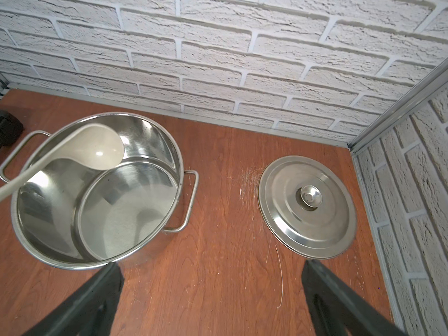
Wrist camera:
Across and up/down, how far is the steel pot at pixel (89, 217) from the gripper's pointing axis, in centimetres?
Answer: Left 28.7 cm, down 20.5 cm.
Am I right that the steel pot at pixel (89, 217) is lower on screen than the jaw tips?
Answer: No.
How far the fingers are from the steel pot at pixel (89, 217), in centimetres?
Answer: 44.5 cm.
